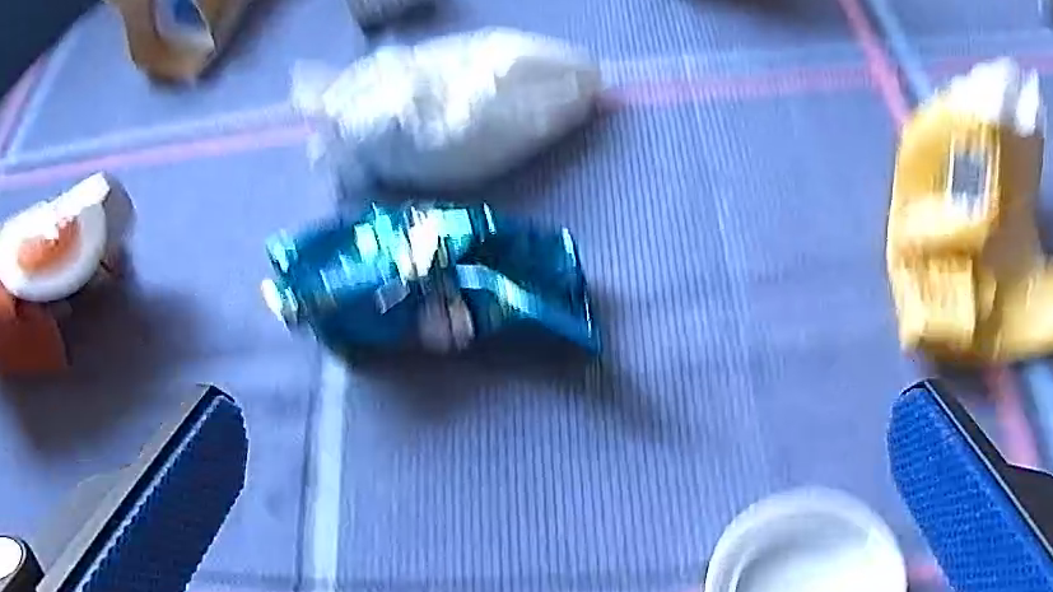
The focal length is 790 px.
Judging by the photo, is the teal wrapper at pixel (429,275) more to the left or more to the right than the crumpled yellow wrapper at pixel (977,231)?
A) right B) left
B) left
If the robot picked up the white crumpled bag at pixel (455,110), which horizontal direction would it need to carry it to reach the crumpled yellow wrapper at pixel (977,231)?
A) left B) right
B) right
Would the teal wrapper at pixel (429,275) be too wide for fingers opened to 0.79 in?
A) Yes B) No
A) Yes
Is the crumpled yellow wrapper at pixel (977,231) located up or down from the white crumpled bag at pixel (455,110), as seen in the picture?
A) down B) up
A) down
